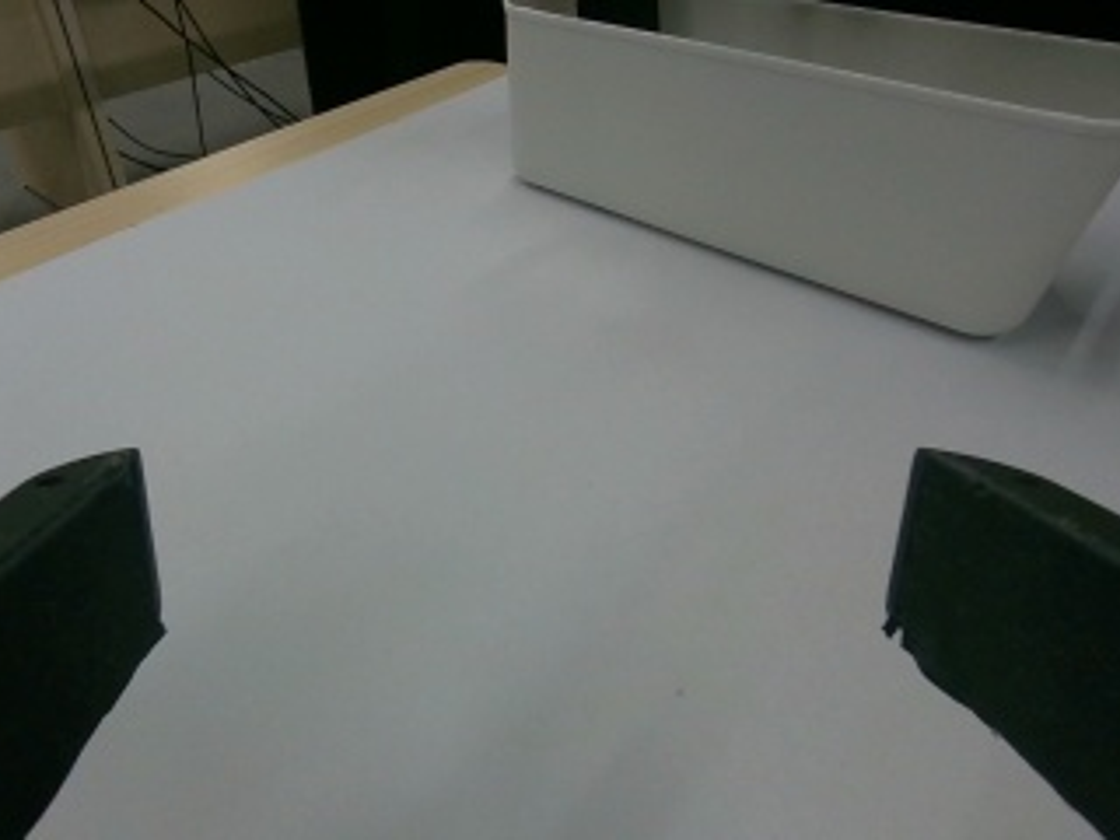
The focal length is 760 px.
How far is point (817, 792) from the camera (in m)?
0.185
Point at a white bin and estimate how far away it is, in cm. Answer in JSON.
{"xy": [887, 148], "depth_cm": 30.0}
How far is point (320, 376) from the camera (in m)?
0.310
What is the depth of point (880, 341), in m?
0.329
